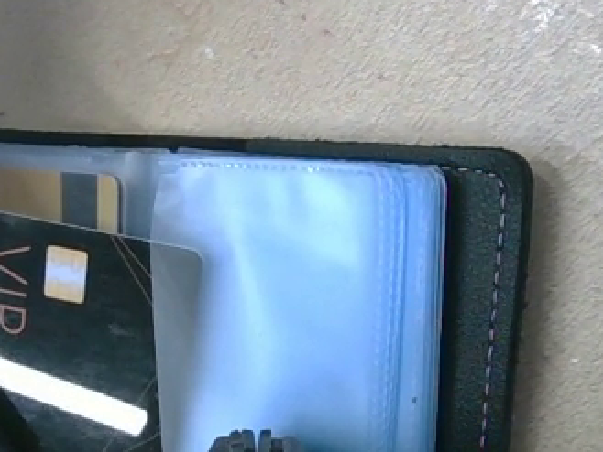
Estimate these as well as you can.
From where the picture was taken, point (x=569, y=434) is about 4.9 in away.
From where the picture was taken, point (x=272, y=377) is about 6.0 in away.
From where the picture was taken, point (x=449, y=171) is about 5.2 in away.
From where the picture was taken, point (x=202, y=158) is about 6.3 in away.
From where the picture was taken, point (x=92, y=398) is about 7.0 in away.
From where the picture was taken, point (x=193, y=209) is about 6.4 in away.
